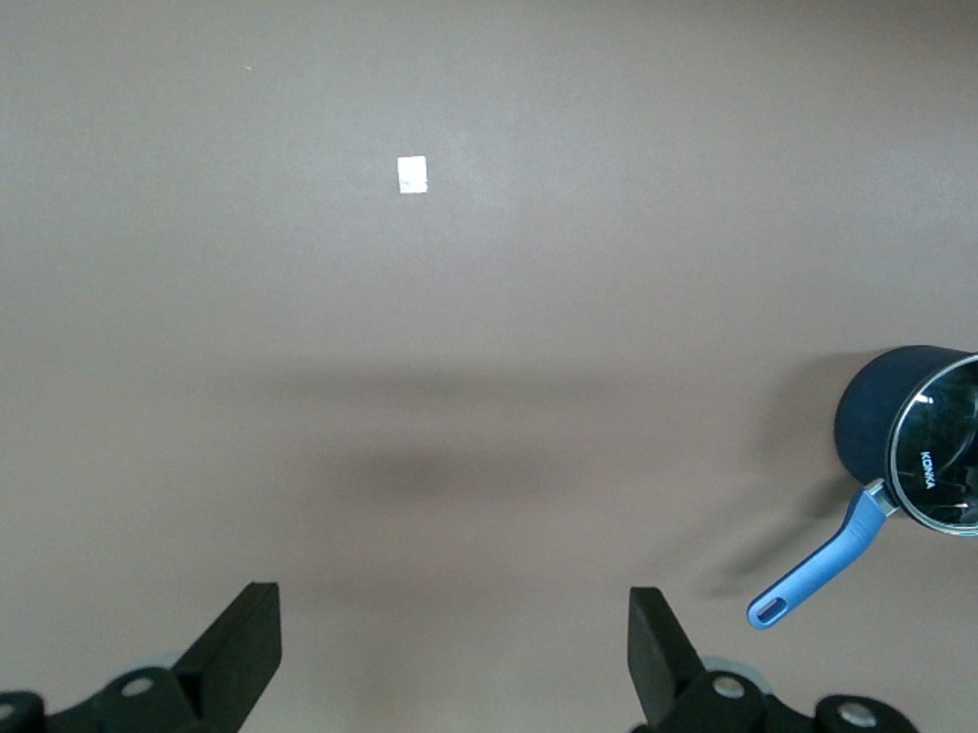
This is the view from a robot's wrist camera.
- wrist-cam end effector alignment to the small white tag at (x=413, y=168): 6.1 cm left, 21.0 cm up
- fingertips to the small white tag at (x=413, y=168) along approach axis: 37.7 cm
